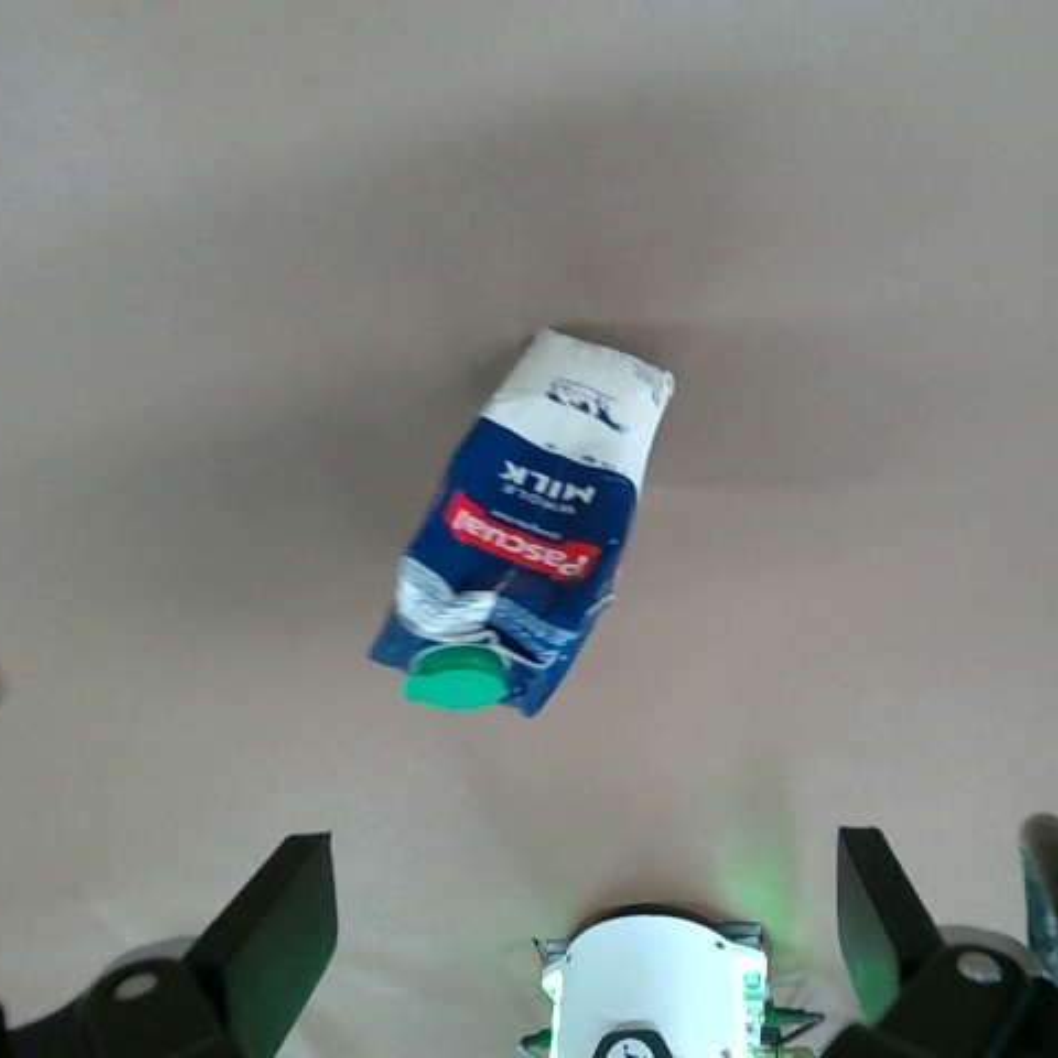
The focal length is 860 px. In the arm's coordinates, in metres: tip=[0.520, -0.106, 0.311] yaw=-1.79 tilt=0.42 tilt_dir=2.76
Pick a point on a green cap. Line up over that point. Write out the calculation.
Green cap: at (457, 677)
Where the gripper would land: (657, 336)
Offset right in the image ≈ -0.061 m
Offset up in the image ≈ -0.059 m
Image right, in the arm's axes = (cos(yaw), sin(yaw)) = (cos(-1.79), sin(-1.79)) = (-0.217, -0.976)
Image up, in the arm's axes = (-sin(yaw), cos(yaw)) = (0.976, -0.217)
Move = offset right * image right + offset up * image up = -0.061 * (-0.217, -0.976) + (-0.059) * (0.976, -0.217) = (-0.044, 0.072) m
New position = tip + move = (0.520, -0.106) + (-0.044, 0.072) = (0.476, -0.034) m
Length of the move = sqrt((-0.044)^2 + 0.072^2) = 0.084 m
Lined up to begin with (within 0.02 m)? 0.084 >= 0.02, so no
